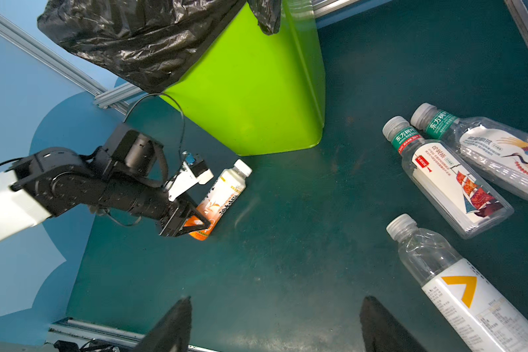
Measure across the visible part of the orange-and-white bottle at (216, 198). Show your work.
Physical size ≈ 5.4 cm
Edges: (208, 192), (228, 207)
Size in pixels = √((228 − 208)² + (207 − 192)²) = 25 px
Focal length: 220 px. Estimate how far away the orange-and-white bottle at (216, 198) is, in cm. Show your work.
Distance from the camera = focal length × physical size / size in pixels = 220 × 5.4 / 25 = 47.5 cm
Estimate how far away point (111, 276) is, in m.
0.62
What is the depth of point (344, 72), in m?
0.52
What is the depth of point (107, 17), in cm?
21.4
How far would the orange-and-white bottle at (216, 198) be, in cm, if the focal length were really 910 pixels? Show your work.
Distance from the camera = focal length × physical size / size in pixels = 910 × 5.4 / 25 = 196.6 cm
